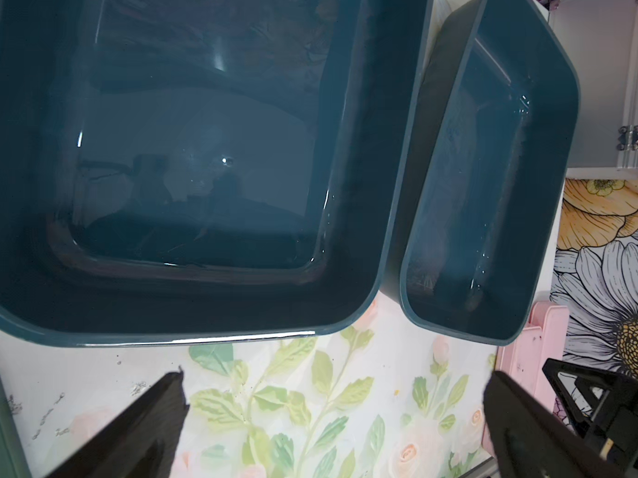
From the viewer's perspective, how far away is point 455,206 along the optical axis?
39.6 cm

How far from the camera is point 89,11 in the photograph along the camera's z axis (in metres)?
0.20

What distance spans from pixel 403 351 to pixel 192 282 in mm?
264

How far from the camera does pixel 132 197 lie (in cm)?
22.7

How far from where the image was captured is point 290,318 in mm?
245

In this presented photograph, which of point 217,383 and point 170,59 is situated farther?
point 217,383

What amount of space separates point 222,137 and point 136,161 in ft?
0.20

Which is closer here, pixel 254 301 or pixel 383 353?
pixel 254 301

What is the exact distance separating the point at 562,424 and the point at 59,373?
11.09 inches

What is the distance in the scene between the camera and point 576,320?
59.3 centimetres

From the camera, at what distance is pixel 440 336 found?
1.385ft

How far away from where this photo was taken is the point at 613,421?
0.833ft

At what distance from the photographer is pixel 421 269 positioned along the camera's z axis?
382mm

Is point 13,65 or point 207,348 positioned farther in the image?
point 207,348

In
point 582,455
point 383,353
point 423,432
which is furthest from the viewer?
point 423,432

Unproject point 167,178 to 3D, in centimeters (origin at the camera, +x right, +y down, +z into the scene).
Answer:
(-11.1, -4.3, 23.5)

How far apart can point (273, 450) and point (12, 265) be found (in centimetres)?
25.7

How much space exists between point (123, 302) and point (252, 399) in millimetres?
146

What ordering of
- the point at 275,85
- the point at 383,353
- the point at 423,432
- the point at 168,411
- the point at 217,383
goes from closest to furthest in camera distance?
the point at 168,411 < the point at 275,85 < the point at 217,383 < the point at 383,353 < the point at 423,432

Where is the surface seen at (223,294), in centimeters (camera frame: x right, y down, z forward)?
(-7.7, 4.1, 26.2)

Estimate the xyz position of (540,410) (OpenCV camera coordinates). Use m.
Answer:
(0.056, 0.041, 0.078)

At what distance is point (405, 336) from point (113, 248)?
12.43 inches

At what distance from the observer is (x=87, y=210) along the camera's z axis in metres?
0.22
